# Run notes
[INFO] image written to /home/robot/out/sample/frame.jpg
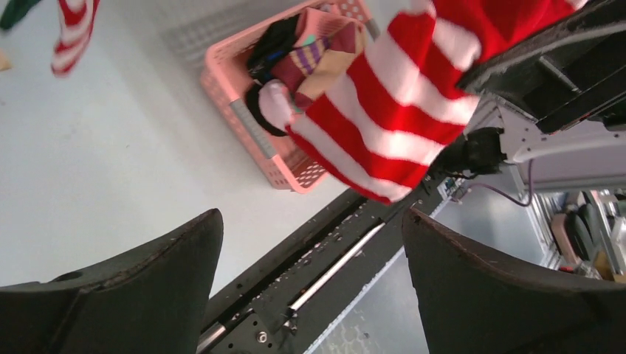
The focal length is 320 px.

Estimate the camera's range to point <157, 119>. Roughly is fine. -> 40cm
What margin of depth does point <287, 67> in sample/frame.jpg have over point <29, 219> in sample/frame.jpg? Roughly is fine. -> 14cm
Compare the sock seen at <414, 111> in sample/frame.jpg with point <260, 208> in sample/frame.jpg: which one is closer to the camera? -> the sock seen at <414, 111> in sample/frame.jpg
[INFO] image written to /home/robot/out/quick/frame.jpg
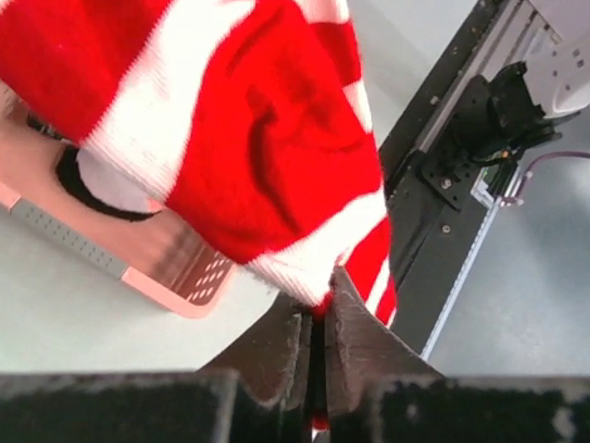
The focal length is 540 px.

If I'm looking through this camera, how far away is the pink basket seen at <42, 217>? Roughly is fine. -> 35cm
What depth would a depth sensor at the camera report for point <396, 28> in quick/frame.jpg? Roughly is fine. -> 67cm
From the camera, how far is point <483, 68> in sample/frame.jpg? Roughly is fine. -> 12cm
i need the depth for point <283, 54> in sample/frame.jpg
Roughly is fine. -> 45cm
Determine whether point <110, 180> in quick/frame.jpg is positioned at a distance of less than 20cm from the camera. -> no
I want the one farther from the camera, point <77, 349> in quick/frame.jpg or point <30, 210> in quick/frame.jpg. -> point <77, 349> in quick/frame.jpg
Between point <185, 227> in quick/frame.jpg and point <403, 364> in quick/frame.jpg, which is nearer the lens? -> point <403, 364> in quick/frame.jpg
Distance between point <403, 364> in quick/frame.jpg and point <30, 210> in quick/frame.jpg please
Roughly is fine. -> 33cm
